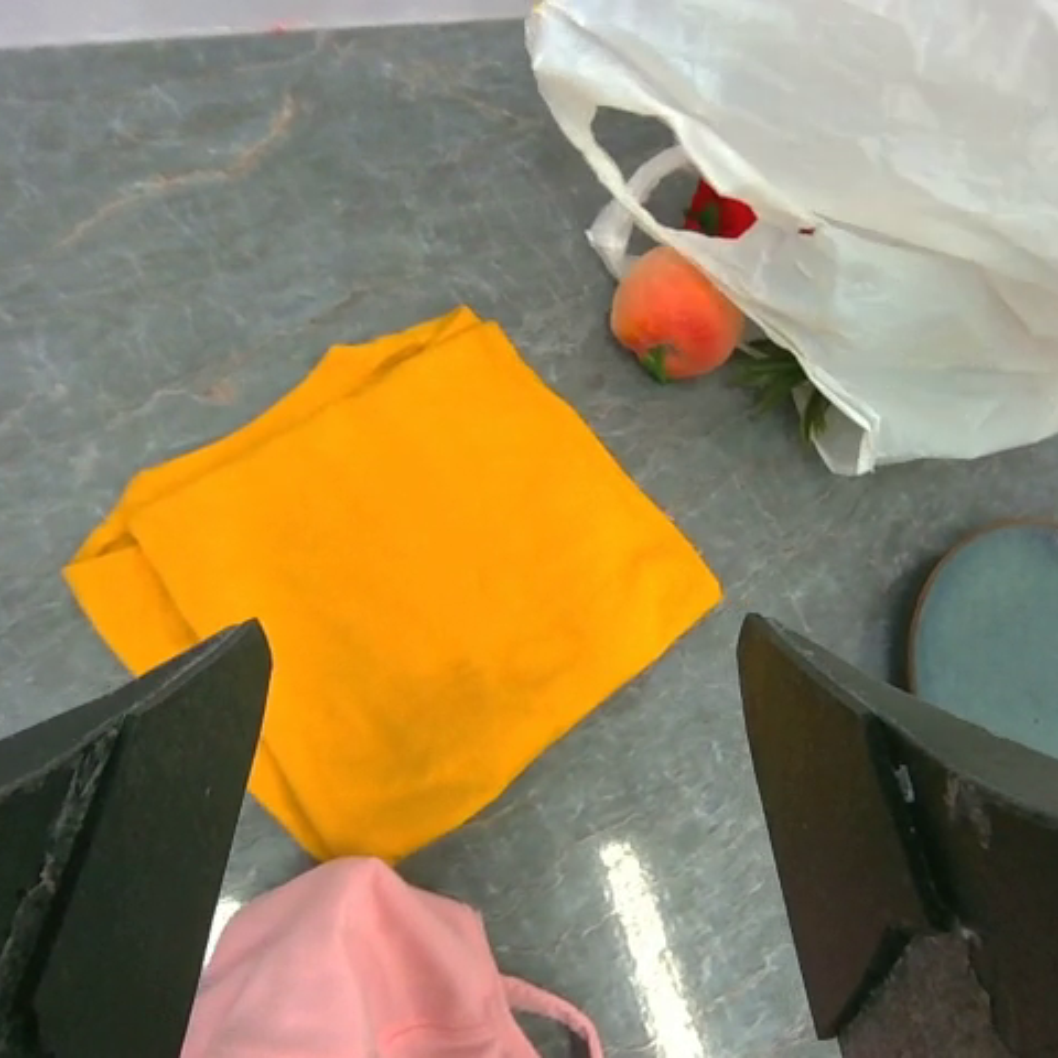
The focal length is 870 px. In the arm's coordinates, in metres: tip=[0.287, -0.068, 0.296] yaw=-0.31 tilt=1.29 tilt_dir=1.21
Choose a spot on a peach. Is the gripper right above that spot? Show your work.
Peach: pixel (671, 318)
Spot straight below the gripper: (411, 806)
Error right in the image ≈ 0.129 m
Error up in the image ≈ 0.251 m
Image right, in the arm's axes = (cos(yaw), sin(yaw)) = (cos(-0.31), sin(-0.31)) = (0.952, -0.305)
Image up, in the arm's axes = (-sin(yaw), cos(yaw)) = (0.305, 0.952)
Move = error right × image right + error up × image up = 0.129 × (0.952, -0.305) + 0.251 × (0.305, 0.952) = (0.199, 0.200) m
Target = tip + move = (0.287, -0.068) + (0.199, 0.200) = (0.486, 0.132) m
Distance to move = √(0.199² + 0.200²) = 0.282 m
Lined up (within 0.02 m)? 0.282 ≥ 0.02, so no
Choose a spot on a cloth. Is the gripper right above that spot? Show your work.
Cloth: pixel (457, 574)
Spot straight below the gripper: (411, 806)
Error right in the image ≈ 0.019 m
Error up in the image ≈ 0.114 m
Image right, in the arm's axes = (cos(yaw), sin(yaw)) = (cos(-0.31), sin(-0.31)) = (0.952, -0.305)
Image up, in the arm's axes = (-sin(yaw), cos(yaw)) = (0.305, 0.952)
Move = error right × image right + error up × image up = 0.019 × (0.952, -0.305) + 0.114 × (0.305, 0.952) = (0.053, 0.103) m
Target = tip + move = (0.287, -0.068) + (0.053, 0.103) = (0.340, 0.035) m
Distance to move = √(0.053² + 0.103²) = 0.116 m
Lined up (within 0.02 m)? 0.116 ≥ 0.02, so no
